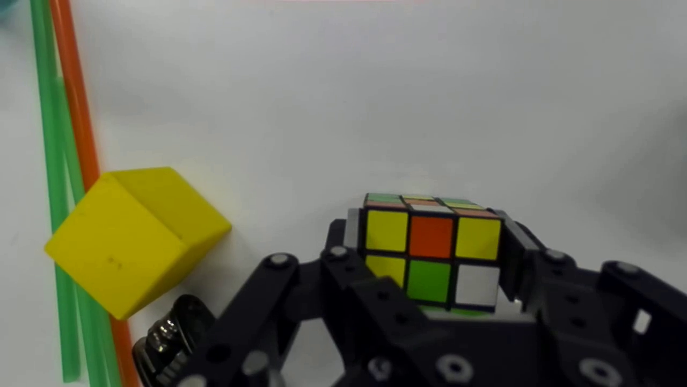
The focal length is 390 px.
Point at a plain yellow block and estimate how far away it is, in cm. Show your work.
Position in the image: (134, 235)
Opposite edges: (84, 289), (186, 181)
Span in pixels = √((186 − 84)² + (289 − 181)²) = 149 px
Physical span ≈ 7.1 cm
Distance from the camera = focal length × physical span ÷ span in pixels = 390 × 7.1 ÷ 149 = 18.6 cm
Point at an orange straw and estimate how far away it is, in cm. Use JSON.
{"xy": [75, 97], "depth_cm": 22.2}
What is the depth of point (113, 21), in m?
0.218
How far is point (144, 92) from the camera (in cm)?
22.1
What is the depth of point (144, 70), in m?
0.219
